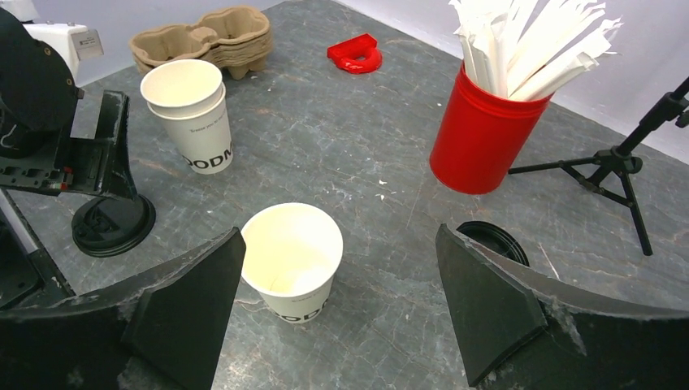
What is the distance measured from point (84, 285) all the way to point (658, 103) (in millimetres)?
647

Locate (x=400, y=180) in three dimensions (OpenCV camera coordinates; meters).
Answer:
(0.079, -0.021, 0.483)

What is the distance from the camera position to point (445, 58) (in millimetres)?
672

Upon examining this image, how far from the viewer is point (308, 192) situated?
18.28 inches

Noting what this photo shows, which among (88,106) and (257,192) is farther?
(88,106)

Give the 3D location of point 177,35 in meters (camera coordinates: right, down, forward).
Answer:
(-0.261, -0.254, 0.550)

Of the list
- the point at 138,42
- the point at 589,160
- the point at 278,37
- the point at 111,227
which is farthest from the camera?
the point at 278,37

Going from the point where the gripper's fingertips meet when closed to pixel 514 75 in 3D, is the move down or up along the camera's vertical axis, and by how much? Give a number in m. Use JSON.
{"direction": "up", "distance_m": 0.138}

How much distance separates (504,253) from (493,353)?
342mm

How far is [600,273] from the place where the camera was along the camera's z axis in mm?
407

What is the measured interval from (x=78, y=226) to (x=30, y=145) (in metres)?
0.156

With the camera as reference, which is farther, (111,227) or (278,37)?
(278,37)

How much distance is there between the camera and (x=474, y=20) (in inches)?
12.44

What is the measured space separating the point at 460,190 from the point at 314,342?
270 millimetres

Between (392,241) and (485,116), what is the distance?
175 millimetres

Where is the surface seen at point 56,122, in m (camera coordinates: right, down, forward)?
(-0.188, -0.049, 0.228)

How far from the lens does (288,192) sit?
0.463 metres

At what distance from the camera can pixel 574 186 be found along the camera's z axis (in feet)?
1.597

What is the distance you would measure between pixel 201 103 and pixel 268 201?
14.2 cm

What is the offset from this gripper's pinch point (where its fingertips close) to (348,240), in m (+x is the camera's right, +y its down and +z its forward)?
(0.009, 0.036, 0.274)

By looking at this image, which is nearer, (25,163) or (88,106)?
(25,163)

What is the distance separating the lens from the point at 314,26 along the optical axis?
73.3cm

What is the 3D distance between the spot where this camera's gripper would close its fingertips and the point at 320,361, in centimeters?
23.9

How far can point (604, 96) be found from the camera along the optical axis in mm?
573

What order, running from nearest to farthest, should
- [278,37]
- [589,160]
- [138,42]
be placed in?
[589,160] → [138,42] → [278,37]

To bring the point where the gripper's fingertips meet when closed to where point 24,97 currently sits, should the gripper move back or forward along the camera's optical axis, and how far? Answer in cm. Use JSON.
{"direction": "forward", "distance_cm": 5.6}

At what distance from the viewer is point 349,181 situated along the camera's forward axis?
0.478 m
